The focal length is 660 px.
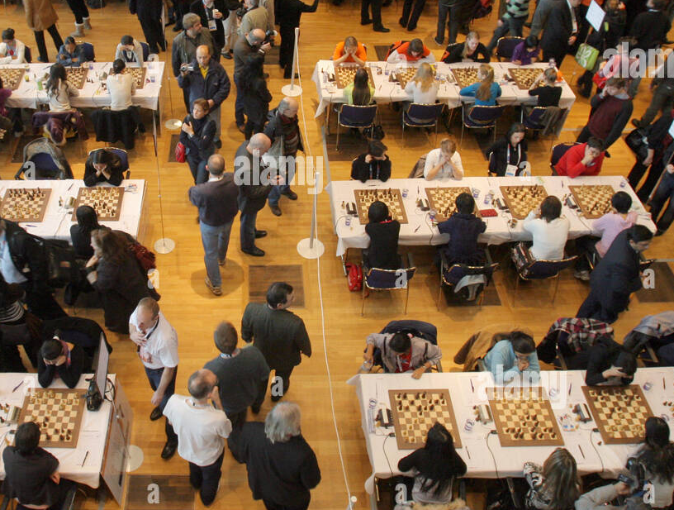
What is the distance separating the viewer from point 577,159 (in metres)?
7.55

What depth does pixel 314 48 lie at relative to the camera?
10.9m

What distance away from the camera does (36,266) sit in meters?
5.60

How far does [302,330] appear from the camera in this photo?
5097 millimetres

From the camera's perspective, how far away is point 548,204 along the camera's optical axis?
6360 millimetres

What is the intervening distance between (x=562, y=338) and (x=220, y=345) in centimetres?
315

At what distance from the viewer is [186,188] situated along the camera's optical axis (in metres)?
8.24

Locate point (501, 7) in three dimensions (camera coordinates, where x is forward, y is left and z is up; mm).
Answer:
(11954, -2958, 4478)

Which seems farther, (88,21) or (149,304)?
(88,21)

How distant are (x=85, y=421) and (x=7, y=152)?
5.03 meters

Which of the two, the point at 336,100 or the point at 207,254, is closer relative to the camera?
the point at 207,254

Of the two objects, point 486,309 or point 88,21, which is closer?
point 486,309

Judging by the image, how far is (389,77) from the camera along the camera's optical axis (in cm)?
881

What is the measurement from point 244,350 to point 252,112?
444cm

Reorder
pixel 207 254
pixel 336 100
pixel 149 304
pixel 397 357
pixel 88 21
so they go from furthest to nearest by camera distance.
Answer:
pixel 88 21 → pixel 336 100 → pixel 207 254 → pixel 397 357 → pixel 149 304

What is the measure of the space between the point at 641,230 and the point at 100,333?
467cm

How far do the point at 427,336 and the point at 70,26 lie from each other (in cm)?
900

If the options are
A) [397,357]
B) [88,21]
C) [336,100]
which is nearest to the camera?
[397,357]

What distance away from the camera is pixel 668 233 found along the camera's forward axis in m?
8.36

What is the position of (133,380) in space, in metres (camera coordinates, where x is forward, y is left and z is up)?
(6.22, 1.94, -1.19)

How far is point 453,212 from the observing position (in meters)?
6.93

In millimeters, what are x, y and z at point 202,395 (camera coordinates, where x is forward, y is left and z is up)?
(4318, 881, -914)

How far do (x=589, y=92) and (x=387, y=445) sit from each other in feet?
24.0
